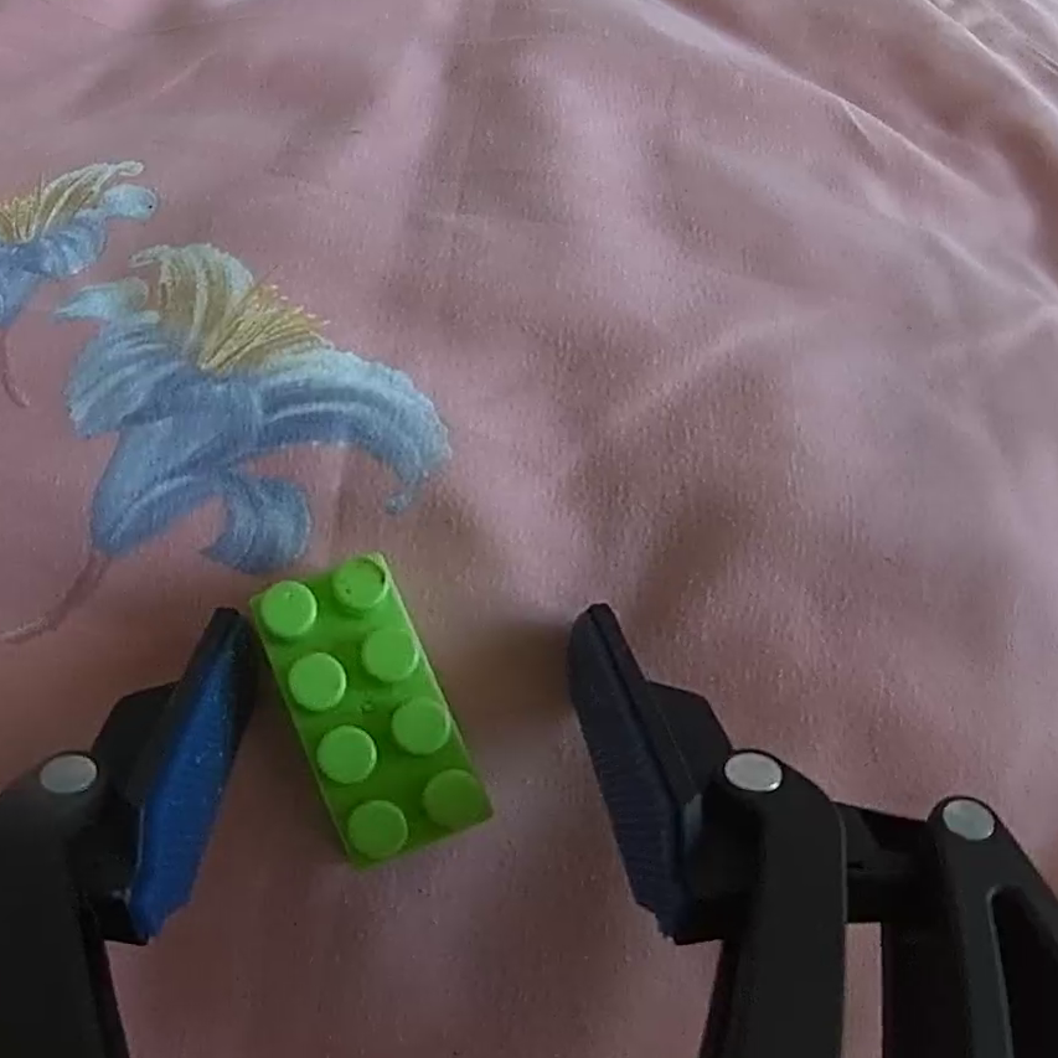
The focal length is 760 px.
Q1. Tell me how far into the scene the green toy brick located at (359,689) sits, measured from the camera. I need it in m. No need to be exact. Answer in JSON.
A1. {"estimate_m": 0.10}

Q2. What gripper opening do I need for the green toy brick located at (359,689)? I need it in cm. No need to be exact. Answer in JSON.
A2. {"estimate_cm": 2}

